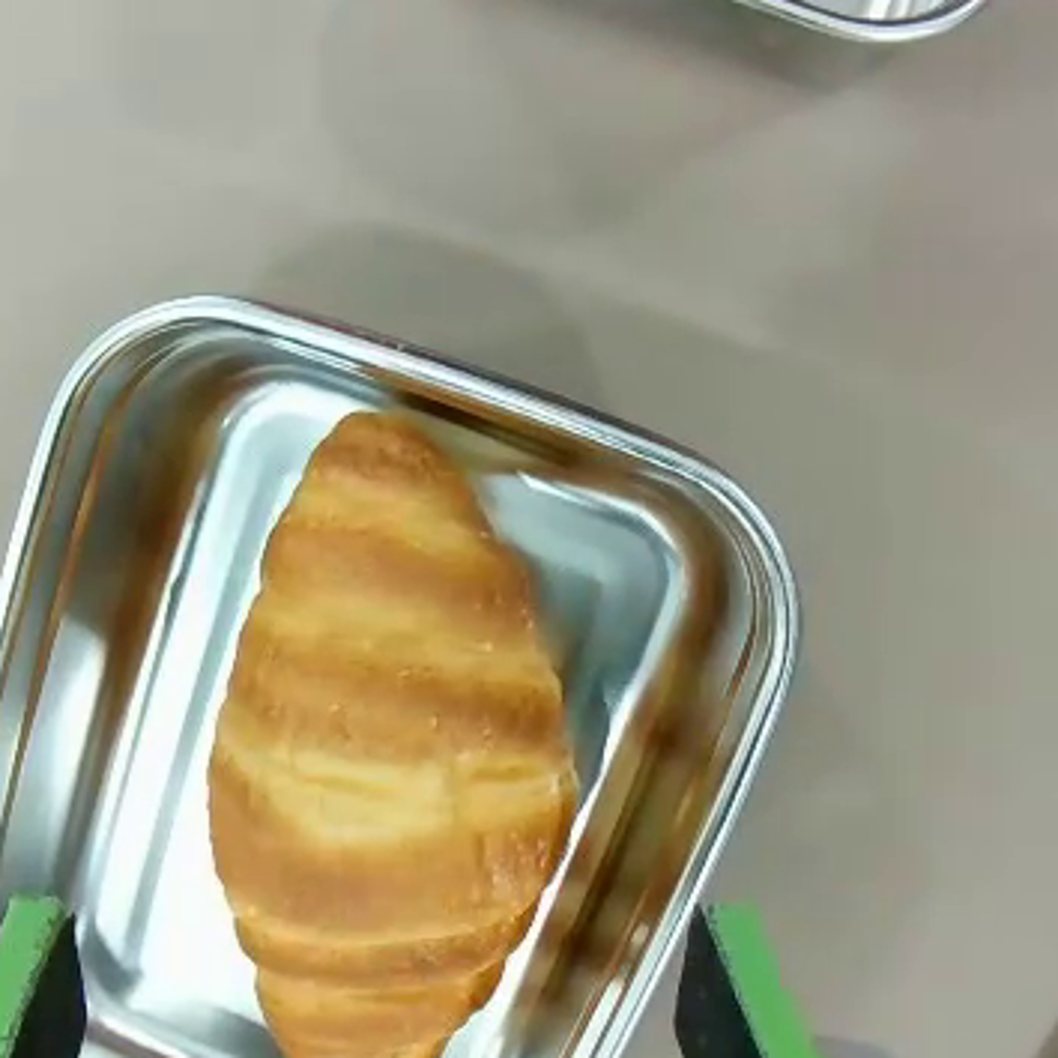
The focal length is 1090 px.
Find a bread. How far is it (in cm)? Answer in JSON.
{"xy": [390, 757], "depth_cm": 18.3}
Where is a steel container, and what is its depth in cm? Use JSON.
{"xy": [40, 739], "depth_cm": 20.4}
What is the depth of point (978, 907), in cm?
21.2
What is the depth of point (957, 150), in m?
0.188
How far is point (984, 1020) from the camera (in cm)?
21.6
